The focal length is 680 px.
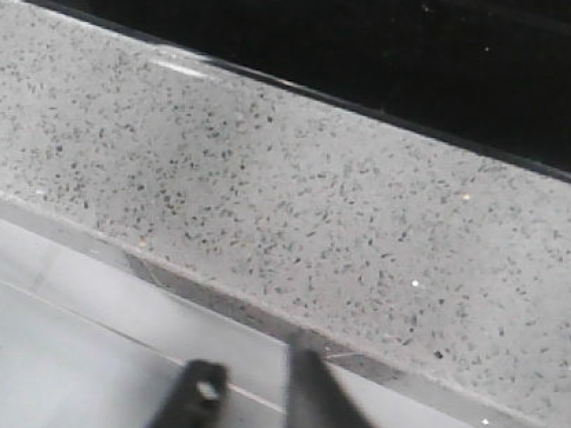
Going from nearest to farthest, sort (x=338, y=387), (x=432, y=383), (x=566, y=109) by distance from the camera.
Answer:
(x=338, y=387)
(x=432, y=383)
(x=566, y=109)

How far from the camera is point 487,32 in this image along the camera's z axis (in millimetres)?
277

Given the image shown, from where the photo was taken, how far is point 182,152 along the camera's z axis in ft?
0.881

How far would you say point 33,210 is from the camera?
10.30 inches

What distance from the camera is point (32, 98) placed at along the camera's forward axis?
282mm

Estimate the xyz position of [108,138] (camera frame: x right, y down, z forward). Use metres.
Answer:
(-0.072, -0.031, 0.273)

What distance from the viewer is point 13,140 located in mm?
275

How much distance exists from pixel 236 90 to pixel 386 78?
0.060 metres

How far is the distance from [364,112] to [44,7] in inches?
6.01

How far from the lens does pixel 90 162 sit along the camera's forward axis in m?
0.269

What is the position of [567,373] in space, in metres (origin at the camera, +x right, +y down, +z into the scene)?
(0.091, 0.052, 0.227)

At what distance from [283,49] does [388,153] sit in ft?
0.205

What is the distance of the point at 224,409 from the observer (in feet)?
0.349

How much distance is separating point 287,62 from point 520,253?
4.55 inches

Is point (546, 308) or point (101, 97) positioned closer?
point (546, 308)

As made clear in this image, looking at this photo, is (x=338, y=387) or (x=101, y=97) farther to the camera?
(x=101, y=97)

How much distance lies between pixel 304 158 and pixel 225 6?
0.261 ft

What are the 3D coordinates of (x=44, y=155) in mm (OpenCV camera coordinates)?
(-98, -24, 271)

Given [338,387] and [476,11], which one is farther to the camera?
[476,11]

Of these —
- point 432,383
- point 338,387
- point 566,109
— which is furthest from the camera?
point 566,109

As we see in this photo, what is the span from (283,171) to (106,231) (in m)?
0.072

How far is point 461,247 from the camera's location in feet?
0.810

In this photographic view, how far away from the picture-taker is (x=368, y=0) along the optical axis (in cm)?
28.7
